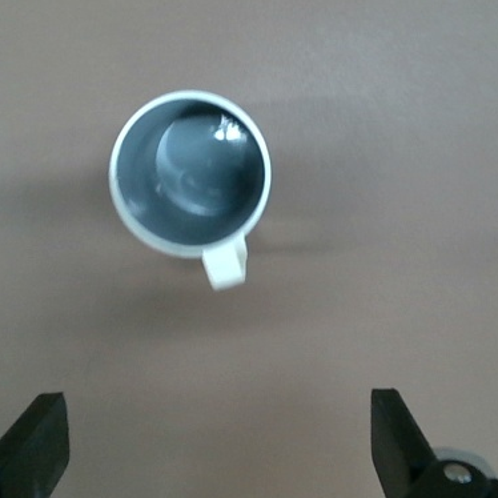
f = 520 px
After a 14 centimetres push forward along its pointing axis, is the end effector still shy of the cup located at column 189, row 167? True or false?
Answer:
true
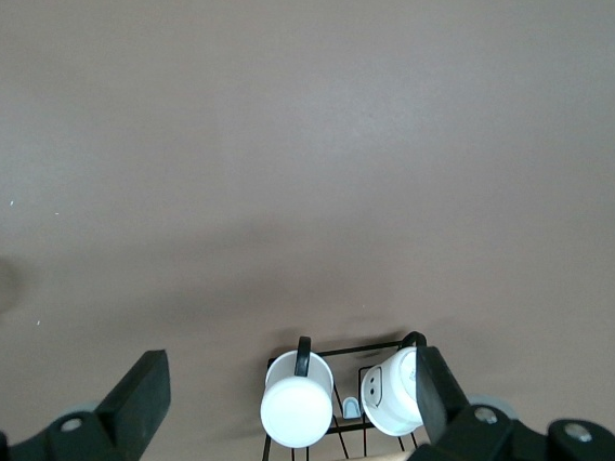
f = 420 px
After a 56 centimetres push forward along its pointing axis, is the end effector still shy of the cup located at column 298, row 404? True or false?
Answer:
false
